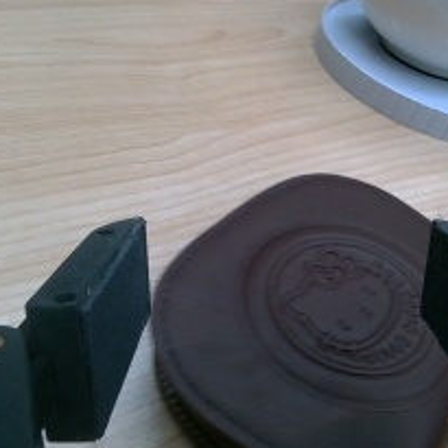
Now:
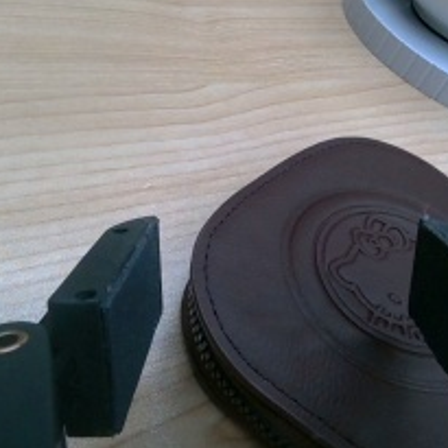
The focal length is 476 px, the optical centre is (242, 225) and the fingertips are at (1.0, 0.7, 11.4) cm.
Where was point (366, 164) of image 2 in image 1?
[323, 199]
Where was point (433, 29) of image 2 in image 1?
[401, 59]
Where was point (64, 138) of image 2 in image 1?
[48, 200]
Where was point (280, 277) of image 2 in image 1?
[234, 314]
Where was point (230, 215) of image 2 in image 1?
[190, 259]
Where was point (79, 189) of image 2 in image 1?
[61, 245]
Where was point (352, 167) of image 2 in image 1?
[310, 202]
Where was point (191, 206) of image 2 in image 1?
[164, 252]
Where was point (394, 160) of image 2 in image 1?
[351, 192]
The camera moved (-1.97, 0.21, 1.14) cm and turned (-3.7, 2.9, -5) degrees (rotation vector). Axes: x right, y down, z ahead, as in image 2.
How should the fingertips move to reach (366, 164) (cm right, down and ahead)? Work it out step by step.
Match in image 1: (323, 199)
Lens distortion: small
With the camera's turn undone = (323, 199) rotated by (3.7, -2.9, 5) degrees = (302, 174)
Disparity in x = 302 - 366 = -64 px
Pixels from centre = 302 - 242 = 60 px
Depth = (focal length × move right - pixels from centre × move ahead) / disparity = (476 × (-1.97) - 60 × 1.14) / (-64) = (-937.72 - 68.4) / (-64) = -1006.12 / (-64) = 15.7 cm
Right of the camera = (x - centre x) × depth / focal length = (366 - 242) × 15.7 / 476 = 4.1 cm
Down from the camera = (y - centre y) × depth / focal length = (164 - 225) × 15.7 / 476 = -2.0 cm
From the fingertips = (right, down, depth) - fingertips = (4.1, -2.0, 15.7) - (1.0, 0.7, 11.4) = (3.1, -2.7, 4.3) cm
Between the fingers? no
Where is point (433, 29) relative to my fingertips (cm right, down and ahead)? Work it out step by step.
Match in image 1: (401, 59)
Lens distortion: small
With the camera's turn undone = (401, 59) rotated by (3.7, -2.9, 5) degrees = (393, 41)
Disparity in x = 393 - 433 = -40 px
Pixels from centre = 393 - 242 = 151 px
Depth = (focal length × move right - pixels from centre × move ahead) / disparity = (476 × (-1.97) - 151 × 1.14) / (-40) = (-937.72 - 172.14) / (-40) = -1109.86 / (-40) = 27.7 cm
Right of the camera ≈ 11.2 cm
Down from the camera ≈ -11.6 cm
From the fingertips = (right, down, depth) - fingertips = (11.2, -11.6, 27.7) - (1.0, 0.7, 11.4) = (10.2, -12.3, 16.3) cm
Between the fingers? no
